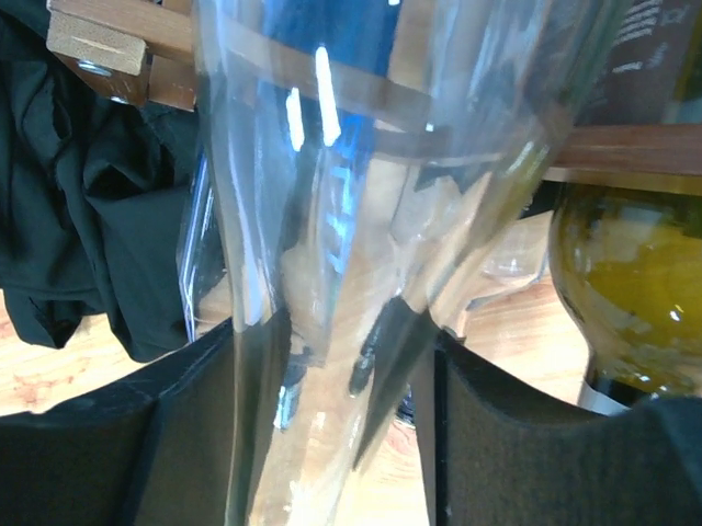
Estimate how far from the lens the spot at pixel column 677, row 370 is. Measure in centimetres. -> It's roughly 12.7 centimetres from the lens.
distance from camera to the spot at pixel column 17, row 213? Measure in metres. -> About 0.361 metres from the camera.
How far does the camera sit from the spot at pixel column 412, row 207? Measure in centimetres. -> 10.6 centimetres or so.
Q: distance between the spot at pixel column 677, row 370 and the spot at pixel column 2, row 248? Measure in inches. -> Somewhere around 16.9 inches.
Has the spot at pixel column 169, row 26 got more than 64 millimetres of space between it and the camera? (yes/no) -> Yes.
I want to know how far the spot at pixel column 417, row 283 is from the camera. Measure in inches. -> 4.5 inches, roughly.
